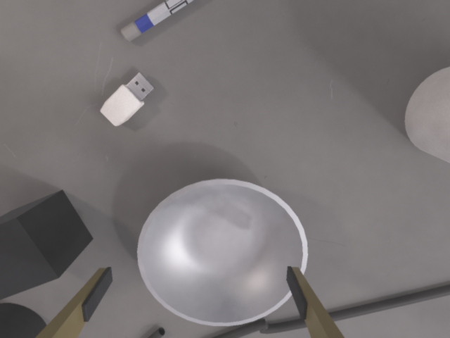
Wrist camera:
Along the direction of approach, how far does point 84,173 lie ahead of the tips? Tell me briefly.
About 0.038 meters along the axis.
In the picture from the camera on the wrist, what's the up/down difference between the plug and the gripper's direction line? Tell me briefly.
Offset is 0.100 meters up.
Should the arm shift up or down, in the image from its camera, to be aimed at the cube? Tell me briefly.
Camera frame says up.
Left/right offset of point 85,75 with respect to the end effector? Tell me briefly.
About 0.070 meters left.
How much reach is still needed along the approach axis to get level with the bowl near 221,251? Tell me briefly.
Around 0.036 meters to go.
